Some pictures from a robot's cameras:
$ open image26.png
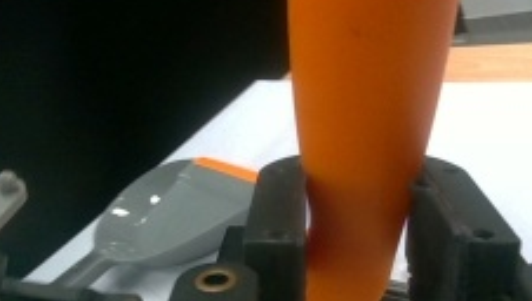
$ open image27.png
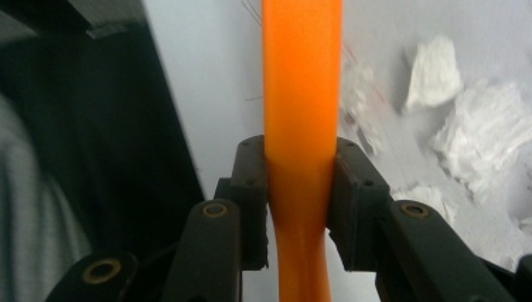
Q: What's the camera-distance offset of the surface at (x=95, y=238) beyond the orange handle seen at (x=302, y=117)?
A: ~189 mm.
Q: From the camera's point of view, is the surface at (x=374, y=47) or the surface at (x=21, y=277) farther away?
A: The surface at (x=21, y=277).
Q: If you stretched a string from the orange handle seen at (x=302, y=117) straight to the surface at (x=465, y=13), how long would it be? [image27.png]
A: ~139 mm.
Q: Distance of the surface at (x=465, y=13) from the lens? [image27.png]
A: ~162 mm.
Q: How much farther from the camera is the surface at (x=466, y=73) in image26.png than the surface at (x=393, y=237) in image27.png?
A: 417 mm.
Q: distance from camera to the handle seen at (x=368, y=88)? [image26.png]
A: ~82 mm.
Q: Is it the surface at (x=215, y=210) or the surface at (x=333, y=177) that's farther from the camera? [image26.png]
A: The surface at (x=215, y=210).
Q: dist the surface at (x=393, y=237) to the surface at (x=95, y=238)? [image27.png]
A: ~281 mm.
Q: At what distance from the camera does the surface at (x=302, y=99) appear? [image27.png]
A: ~85 mm.
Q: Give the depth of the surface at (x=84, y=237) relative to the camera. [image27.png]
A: ~276 mm.
